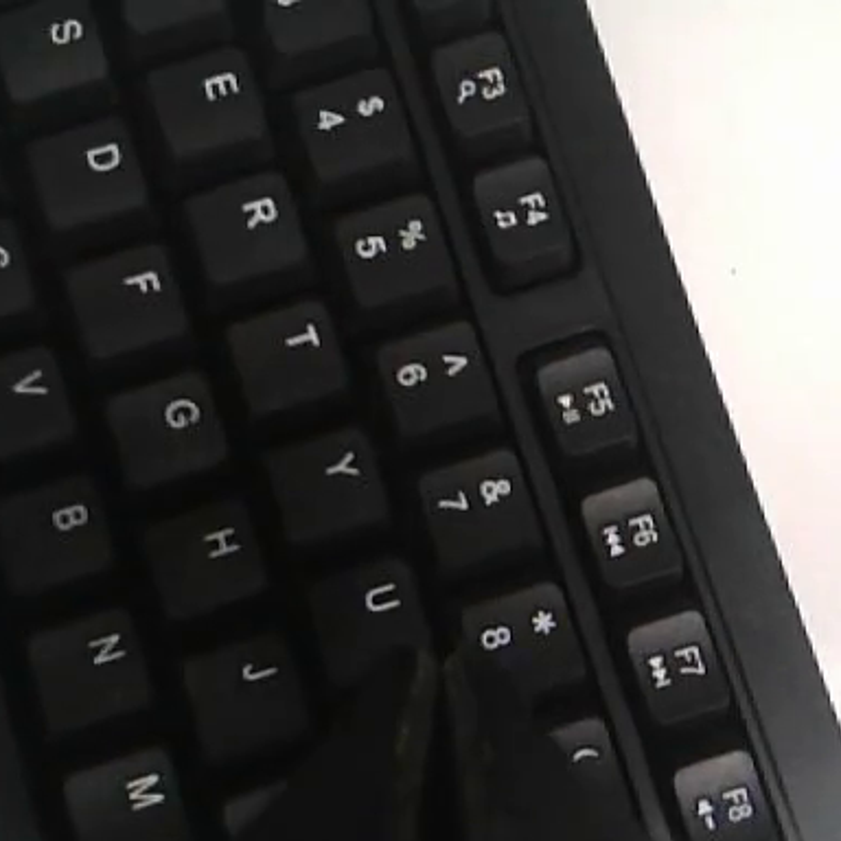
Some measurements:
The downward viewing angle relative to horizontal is 80 deg.
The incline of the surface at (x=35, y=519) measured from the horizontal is 1 deg.
